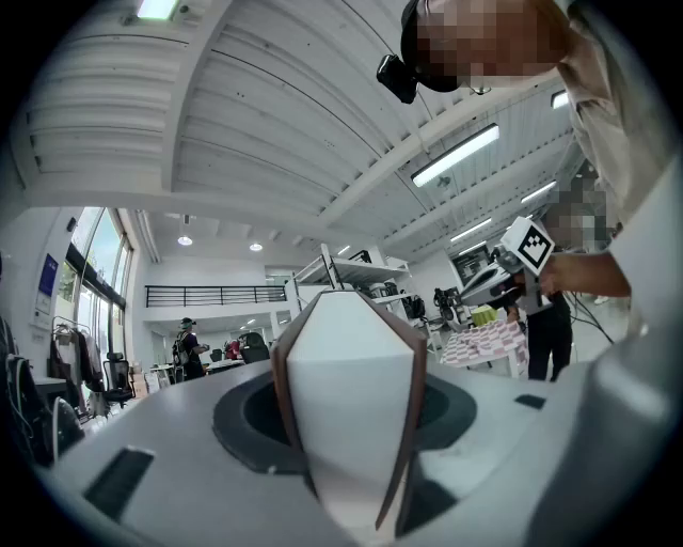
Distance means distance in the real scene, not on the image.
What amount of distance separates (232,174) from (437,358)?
383.5 centimetres

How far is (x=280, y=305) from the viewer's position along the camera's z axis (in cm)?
662.8

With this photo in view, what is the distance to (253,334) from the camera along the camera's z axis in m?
1.691

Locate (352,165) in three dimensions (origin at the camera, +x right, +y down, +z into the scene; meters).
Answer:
(0.085, -1.239, 1.609)

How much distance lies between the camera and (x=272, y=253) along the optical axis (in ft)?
23.617

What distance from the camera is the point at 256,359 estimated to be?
1.655 m

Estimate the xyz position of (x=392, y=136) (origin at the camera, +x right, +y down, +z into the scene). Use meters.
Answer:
(0.481, -1.425, 1.317)

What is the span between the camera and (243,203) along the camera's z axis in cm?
147.5

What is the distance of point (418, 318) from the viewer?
7.495 feet

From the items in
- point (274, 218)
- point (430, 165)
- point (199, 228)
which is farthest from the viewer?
point (199, 228)

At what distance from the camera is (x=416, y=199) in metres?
2.460

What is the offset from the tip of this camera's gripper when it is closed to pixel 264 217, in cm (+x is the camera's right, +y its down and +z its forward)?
(-92.8, -70.9, 155.2)

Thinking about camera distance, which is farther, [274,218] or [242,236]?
[242,236]

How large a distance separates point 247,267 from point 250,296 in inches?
50.17

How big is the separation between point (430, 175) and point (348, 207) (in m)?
1.079

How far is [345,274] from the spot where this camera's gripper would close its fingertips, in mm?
1695

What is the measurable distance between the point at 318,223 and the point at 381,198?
1026 millimetres

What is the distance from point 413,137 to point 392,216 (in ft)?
5.252

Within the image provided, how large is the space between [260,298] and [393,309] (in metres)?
5.528

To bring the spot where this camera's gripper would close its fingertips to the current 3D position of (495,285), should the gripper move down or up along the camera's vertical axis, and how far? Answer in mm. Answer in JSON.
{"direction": "up", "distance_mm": 35}

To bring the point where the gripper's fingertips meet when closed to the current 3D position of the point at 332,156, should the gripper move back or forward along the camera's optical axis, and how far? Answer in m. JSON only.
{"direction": "forward", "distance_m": 1.338}

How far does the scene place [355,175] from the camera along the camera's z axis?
5.837 ft

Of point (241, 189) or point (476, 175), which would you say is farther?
point (476, 175)

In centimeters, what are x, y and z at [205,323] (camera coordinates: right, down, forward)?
(-528.8, 182.4, 484.8)

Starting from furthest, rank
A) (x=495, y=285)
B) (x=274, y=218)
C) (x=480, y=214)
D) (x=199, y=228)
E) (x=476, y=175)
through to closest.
(x=199, y=228), (x=480, y=214), (x=476, y=175), (x=274, y=218), (x=495, y=285)

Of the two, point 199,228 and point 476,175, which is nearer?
point 476,175

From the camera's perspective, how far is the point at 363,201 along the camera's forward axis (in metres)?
2.266
